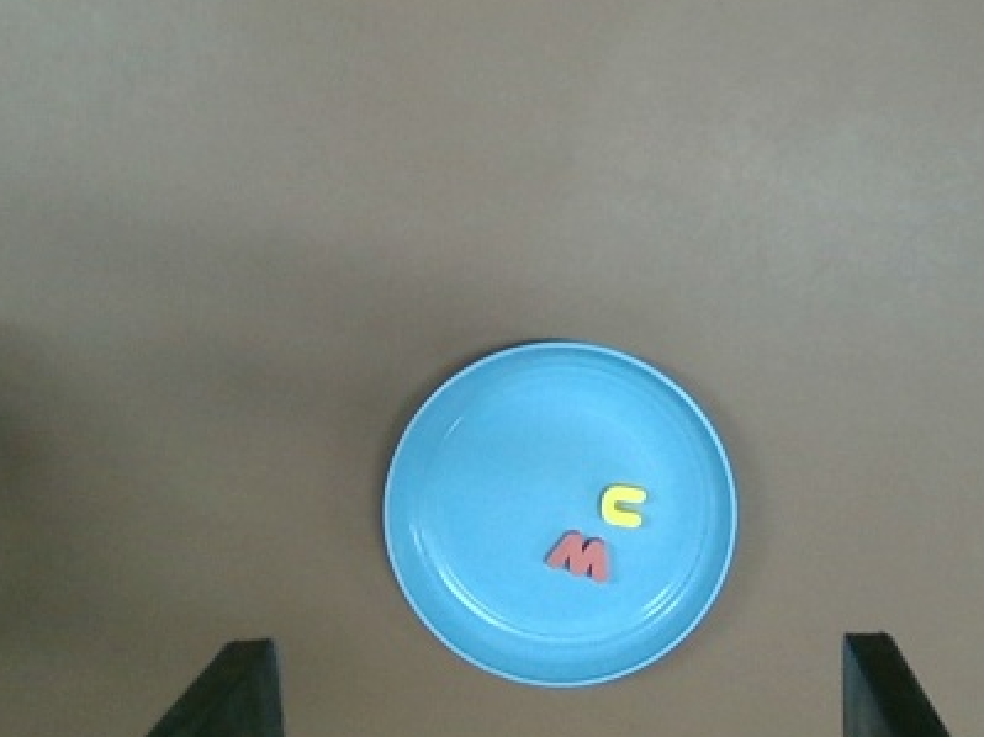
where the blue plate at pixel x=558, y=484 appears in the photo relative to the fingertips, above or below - above
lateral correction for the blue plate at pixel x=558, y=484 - left
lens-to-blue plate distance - 55 cm
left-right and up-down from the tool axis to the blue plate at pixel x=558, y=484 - left 3 cm; down 9 cm
